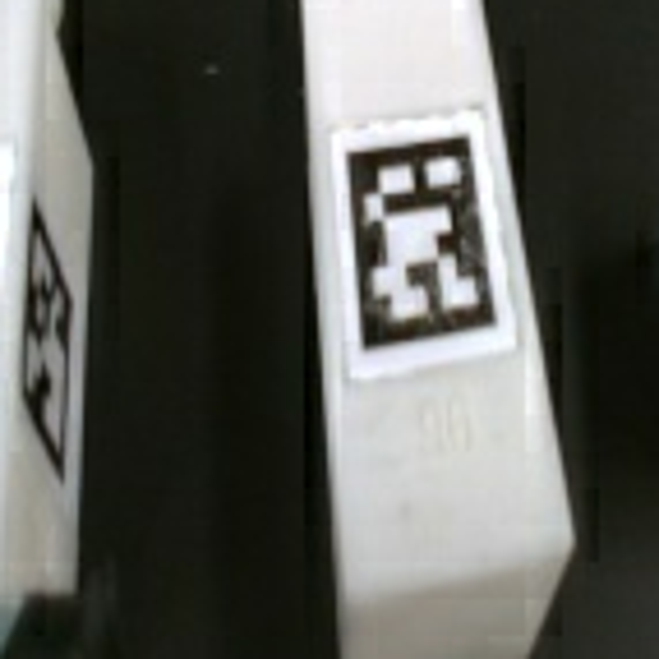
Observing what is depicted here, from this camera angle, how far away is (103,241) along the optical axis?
14.4cm

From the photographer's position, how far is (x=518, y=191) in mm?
146

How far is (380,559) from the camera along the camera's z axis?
95 millimetres

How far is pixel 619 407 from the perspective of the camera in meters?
0.132

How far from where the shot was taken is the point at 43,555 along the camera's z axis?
0.368 ft

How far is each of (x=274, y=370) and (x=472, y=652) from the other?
0.154 ft

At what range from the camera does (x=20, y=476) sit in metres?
0.105

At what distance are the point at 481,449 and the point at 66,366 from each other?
0.236 ft

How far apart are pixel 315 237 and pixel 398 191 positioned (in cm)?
1.4

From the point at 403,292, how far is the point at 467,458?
0.017m

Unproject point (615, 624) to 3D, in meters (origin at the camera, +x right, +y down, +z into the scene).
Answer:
(0.048, 0.028, 0.121)

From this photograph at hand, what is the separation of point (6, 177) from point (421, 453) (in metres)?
0.066

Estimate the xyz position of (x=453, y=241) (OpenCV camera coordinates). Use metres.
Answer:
(0.019, -0.007, 0.108)

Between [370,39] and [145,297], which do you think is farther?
[145,297]

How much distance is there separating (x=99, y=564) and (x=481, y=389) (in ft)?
0.220

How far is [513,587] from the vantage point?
0.099 m

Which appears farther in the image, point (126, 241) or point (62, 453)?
point (126, 241)

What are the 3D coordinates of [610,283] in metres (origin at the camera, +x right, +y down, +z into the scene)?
(0.055, -0.005, 0.139)

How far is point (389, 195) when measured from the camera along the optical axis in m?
0.111

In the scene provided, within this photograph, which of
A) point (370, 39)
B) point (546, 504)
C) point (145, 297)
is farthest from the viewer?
point (145, 297)

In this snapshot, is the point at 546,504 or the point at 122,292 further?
the point at 122,292

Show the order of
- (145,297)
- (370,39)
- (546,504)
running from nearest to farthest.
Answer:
(546,504)
(370,39)
(145,297)

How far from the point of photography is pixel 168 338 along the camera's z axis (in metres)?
0.138
